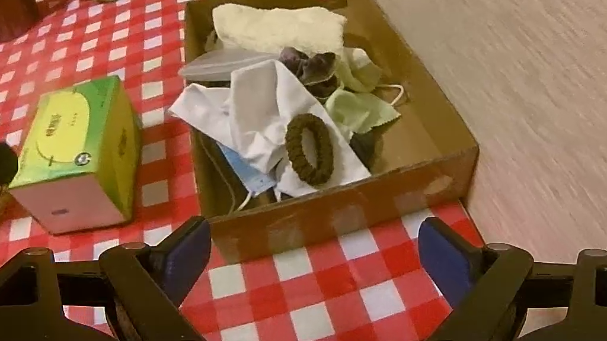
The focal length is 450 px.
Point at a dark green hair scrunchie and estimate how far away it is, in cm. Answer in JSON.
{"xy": [310, 151], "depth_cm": 35.4}
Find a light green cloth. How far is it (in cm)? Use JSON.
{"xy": [360, 112], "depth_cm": 41.0}
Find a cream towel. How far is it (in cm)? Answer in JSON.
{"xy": [277, 26], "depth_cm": 45.6}
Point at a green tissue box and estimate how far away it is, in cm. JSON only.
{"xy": [78, 145], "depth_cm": 34.1}
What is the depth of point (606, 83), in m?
0.171
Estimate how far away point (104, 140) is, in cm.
35.1
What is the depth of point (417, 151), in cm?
40.4
